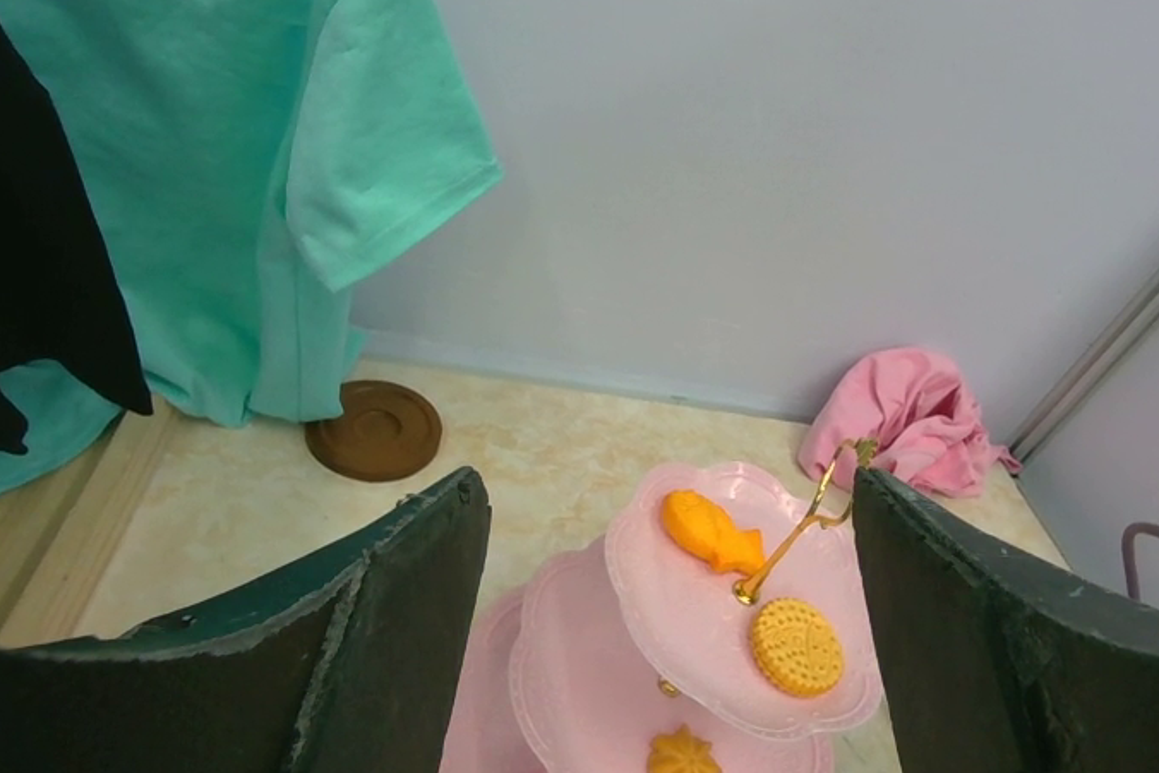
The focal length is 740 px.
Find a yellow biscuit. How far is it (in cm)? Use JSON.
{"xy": [794, 641], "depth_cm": 35.1}
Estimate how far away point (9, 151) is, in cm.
32.5
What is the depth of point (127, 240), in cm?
48.4
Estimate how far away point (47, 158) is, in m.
0.33
